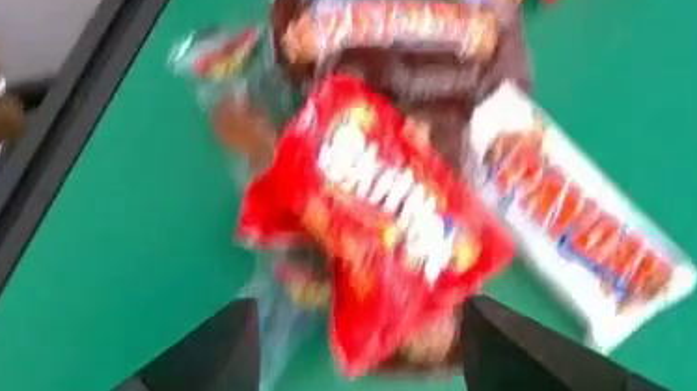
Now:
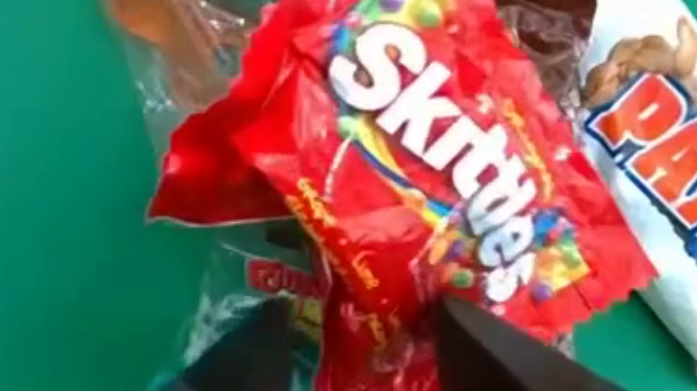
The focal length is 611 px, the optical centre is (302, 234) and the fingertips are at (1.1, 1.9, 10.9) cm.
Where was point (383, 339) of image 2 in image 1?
[362, 296]
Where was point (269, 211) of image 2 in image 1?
[299, 232]
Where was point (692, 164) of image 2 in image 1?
[549, 201]
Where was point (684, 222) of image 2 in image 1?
[553, 236]
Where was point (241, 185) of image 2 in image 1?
[279, 216]
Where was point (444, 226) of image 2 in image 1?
[391, 238]
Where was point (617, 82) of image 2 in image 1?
[501, 155]
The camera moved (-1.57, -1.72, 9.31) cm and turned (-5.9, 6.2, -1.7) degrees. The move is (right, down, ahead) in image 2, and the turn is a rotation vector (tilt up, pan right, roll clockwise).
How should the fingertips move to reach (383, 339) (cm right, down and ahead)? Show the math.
In image 1: (362, 296)
Lens distortion: small
Corrected for the turn = (362, 296) rotated by (5.9, -6.2, 1.7) degrees = (295, 233)
Shift in y = 233 − 339 = -106 px
Pixels from centre = 233 − 234 = -1 px
Depth = (focal length × move down − pixels from centre × move ahead) ÷ shift = (611 × (-1.72) − (-1) × 9.31) ÷ (-106) = (-1050.92 − (-9.31)) ÷ (-106) = -1041.61 ÷ (-106) = 9.8 cm
Right of the camera = (x − centre x) × depth ÷ focal length = (383 − 302) × 9.8 ÷ 611 = 1.3 cm
Down from the camera = (y − centre y) × depth ÷ focal length = (339 − 234) × 9.8 ÷ 611 = 1.7 cm
Offset = (right, down, depth) − fingertips = (1.3, 1.7, 9.8) − (1.1, 1.9, 10.9) = (0.2, -0.2, -1.1) cm
Is that point where the fingertips would close? yes
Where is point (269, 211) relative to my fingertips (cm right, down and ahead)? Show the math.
In image 1: (299, 232)
Lens distortion: small
Corrected for the turn = (299, 232) rotated by (5.9, -6.2, 1.7) degrees = (233, 167)
Shift in y = 167 − 211 = -44 px
Pixels from centre = 167 − 234 = -67 px
Depth = (focal length × move down − pixels from centre × move ahead) ÷ shift = (611 × (-1.72) − (-67) × 9.31) ÷ (-44) = (-1050.92 − (-623.77)) ÷ (-44) = -427.15 ÷ (-44) = 9.7 cm
Right of the camera = (x − centre x) × depth ÷ focal length = (269 − 302) × 9.7 ÷ 611 = -0.5 cm
Down from the camera = (y − centre y) × depth ÷ focal length = (211 − 234) × 9.7 ÷ 611 = -0.4 cm
Offset = (right, down, depth) − fingertips = (-0.5, -0.4, 9.7) − (1.1, 1.9, 10.9) = (-1.6, -2.3, -1.2) cm
Is that point where the fingertips would close? no
